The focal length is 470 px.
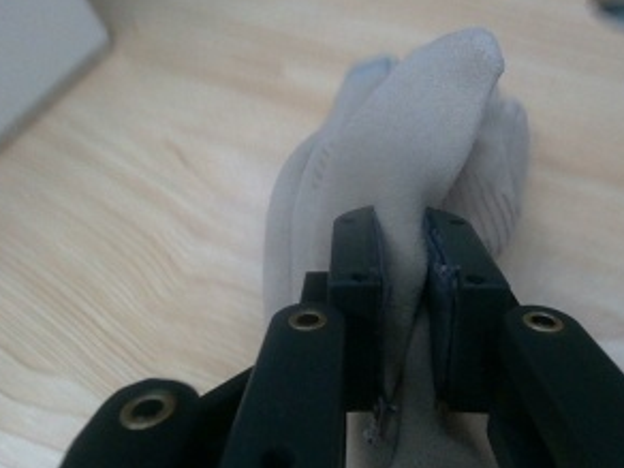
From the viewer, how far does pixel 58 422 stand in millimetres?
153

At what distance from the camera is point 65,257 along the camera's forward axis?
0.610 feet

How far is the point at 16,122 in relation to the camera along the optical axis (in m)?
0.225

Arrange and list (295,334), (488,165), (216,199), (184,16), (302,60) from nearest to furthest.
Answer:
(295,334)
(488,165)
(216,199)
(302,60)
(184,16)

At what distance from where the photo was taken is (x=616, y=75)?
0.185m

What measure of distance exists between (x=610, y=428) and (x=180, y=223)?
0.532 ft

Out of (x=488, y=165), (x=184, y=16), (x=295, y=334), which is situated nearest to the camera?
(x=295, y=334)

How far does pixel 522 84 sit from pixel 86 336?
0.196 metres

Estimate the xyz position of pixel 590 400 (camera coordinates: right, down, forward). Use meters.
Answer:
(0.033, 0.019, 0.051)

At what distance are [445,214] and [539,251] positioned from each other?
7.0 centimetres

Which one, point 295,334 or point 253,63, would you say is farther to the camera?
point 253,63

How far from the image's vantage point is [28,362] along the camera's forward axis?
16.6 cm

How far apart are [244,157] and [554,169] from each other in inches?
4.83

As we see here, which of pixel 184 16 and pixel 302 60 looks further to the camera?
pixel 184 16

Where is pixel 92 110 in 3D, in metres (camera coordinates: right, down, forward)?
(-0.103, -0.059, 0.228)

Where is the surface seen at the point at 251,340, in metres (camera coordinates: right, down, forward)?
(-0.020, 0.035, 0.155)

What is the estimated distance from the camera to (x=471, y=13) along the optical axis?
0.220 meters

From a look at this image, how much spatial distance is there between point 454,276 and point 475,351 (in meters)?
0.013

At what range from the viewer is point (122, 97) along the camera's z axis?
9.02 inches

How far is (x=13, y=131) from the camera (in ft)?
0.743

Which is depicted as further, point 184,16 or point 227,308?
point 184,16

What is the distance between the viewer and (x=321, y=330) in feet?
0.222
